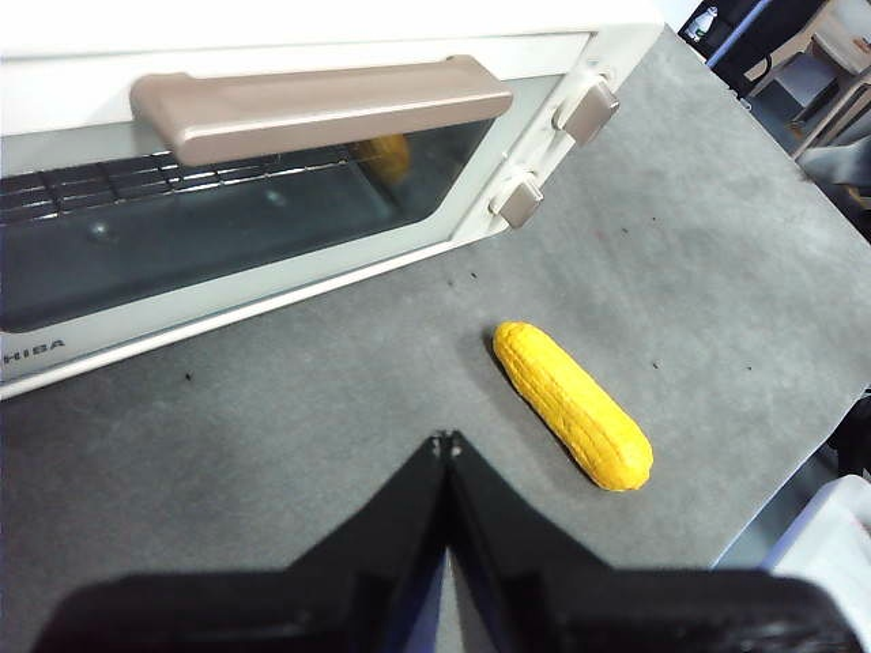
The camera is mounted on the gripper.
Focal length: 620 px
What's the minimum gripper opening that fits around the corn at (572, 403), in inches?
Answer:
Around 1.7 in across.
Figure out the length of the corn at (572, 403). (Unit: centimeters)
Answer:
Approximately 13.7 cm.
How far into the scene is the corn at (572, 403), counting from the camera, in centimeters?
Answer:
Somewhere near 39.5 cm.
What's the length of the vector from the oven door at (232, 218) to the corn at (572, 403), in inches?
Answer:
I get 9.1 in.
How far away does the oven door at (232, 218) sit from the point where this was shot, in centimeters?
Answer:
I'd estimate 32.3 cm.
